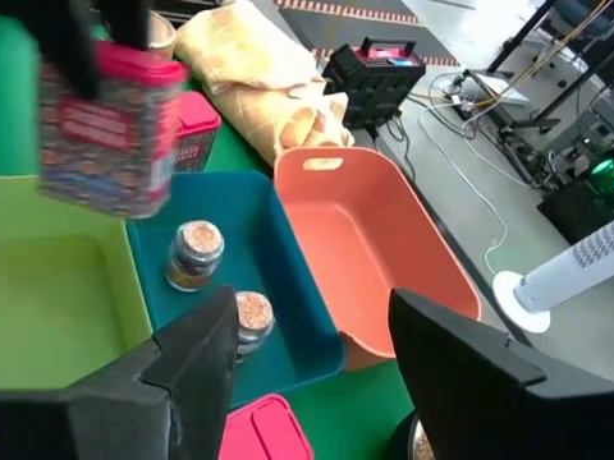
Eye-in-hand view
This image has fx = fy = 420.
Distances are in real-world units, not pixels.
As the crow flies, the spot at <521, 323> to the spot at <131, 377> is 2.063 m.
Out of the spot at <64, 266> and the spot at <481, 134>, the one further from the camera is the spot at <481, 134>.
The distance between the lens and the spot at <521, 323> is 1.850 m.
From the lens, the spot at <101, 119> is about 0.193 m away.
